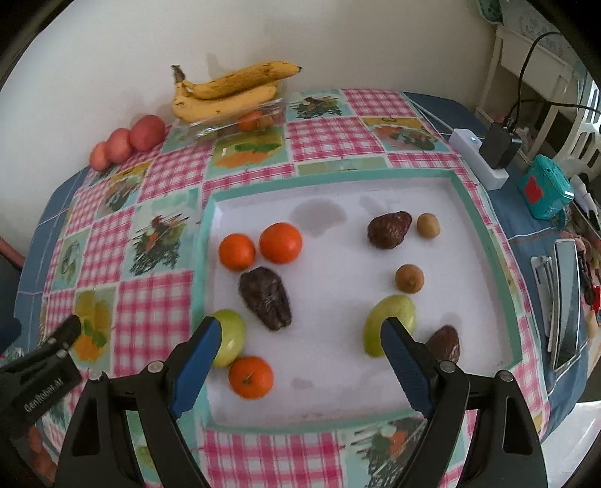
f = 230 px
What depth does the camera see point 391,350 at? Around 9.3 cm
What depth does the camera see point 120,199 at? Around 29.5 cm
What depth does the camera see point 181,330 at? Around 20.0 cm
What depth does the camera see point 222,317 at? Around 16.8 cm
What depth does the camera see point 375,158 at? Around 26.5 cm
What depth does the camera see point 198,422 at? Around 15.8 cm
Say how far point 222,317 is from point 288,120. Around 32.6 cm
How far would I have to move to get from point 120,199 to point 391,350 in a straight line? Around 42.5 cm
